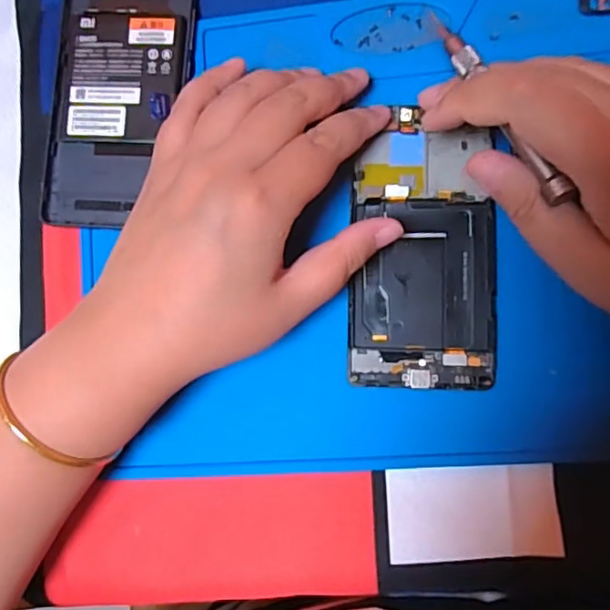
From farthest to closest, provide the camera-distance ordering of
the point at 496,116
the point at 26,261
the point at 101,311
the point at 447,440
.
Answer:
1. the point at 26,261
2. the point at 447,440
3. the point at 101,311
4. the point at 496,116

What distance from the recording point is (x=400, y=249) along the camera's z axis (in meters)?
0.28

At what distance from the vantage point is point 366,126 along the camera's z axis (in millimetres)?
260

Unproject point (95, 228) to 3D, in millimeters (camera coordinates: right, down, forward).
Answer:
(-108, -39, 296)

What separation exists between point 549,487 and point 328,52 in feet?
0.76

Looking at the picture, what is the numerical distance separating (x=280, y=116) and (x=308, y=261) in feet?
0.20

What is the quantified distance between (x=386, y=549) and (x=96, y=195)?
0.22 m

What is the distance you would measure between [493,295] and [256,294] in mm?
114

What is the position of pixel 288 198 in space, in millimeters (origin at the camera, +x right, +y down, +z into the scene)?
(-7, -42, 231)

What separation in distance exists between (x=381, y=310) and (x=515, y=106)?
0.346ft

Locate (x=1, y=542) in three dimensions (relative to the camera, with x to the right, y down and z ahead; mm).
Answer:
(-124, 97, 230)

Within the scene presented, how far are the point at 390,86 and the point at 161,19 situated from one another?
0.12 meters

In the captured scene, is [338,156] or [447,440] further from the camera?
[447,440]

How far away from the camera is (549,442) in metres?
0.27

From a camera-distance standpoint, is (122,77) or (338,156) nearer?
(338,156)

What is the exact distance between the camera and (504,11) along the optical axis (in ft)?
0.94

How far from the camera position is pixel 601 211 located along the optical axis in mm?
214

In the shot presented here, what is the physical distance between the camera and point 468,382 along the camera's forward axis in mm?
270

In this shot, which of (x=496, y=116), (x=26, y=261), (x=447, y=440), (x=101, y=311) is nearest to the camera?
(x=496, y=116)

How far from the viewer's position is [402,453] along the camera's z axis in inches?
10.79

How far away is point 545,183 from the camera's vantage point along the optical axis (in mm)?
222

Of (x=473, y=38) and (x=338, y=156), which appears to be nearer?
(x=338, y=156)

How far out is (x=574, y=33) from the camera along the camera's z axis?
28.4cm
